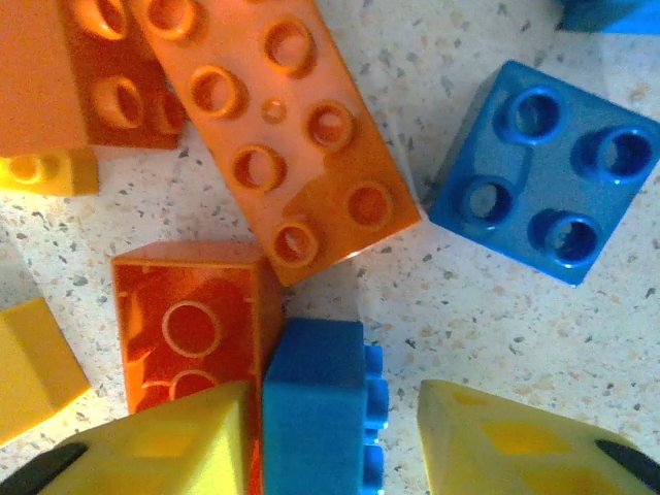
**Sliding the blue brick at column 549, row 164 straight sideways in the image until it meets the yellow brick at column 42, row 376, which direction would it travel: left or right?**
left

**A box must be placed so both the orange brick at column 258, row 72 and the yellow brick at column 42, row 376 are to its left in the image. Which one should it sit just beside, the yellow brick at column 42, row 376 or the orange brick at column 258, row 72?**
the orange brick

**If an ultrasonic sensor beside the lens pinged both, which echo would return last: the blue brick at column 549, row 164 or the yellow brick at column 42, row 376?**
the yellow brick

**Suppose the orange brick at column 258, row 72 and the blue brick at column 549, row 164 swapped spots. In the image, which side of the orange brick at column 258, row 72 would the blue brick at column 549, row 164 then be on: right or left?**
left

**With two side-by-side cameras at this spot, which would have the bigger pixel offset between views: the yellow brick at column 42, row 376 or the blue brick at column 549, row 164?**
the blue brick

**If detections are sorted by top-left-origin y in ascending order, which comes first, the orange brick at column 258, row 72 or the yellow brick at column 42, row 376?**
the orange brick

